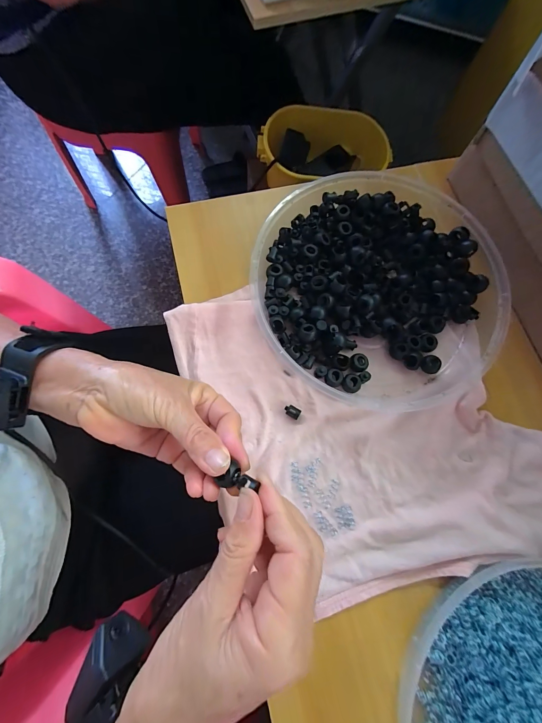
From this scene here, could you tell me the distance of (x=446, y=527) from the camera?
9.40 inches

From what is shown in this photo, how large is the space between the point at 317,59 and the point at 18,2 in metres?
0.999

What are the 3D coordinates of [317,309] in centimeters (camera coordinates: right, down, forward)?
(4.4, -4.8, 26.6)

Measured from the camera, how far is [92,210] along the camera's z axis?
891 millimetres

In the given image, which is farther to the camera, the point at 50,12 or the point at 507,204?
the point at 50,12

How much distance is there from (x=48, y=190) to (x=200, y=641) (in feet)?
3.926

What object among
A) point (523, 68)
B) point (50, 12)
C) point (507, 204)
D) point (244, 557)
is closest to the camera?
point (244, 557)

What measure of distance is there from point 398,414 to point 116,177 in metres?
1.102

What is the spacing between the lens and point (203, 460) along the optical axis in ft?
0.573

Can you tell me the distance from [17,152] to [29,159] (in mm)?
49

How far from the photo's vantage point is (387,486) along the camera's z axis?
25.3cm

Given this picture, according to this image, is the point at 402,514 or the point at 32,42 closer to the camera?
the point at 402,514

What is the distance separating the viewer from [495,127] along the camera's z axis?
0.266m

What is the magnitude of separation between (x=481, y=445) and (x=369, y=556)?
0.468 feet

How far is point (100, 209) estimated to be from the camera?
90.6 cm

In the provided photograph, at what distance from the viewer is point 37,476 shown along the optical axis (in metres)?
0.255

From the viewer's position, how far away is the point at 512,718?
0.199 metres

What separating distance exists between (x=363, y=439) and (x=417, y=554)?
0.098 metres

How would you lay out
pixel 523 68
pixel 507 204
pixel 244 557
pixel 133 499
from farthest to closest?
pixel 133 499 > pixel 507 204 > pixel 523 68 > pixel 244 557

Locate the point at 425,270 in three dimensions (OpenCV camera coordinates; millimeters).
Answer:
(156, -93, 290)

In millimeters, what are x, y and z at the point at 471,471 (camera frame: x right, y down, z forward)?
(182, 100, 260)

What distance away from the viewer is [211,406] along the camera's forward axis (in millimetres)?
222

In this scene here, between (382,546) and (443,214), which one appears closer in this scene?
(382,546)
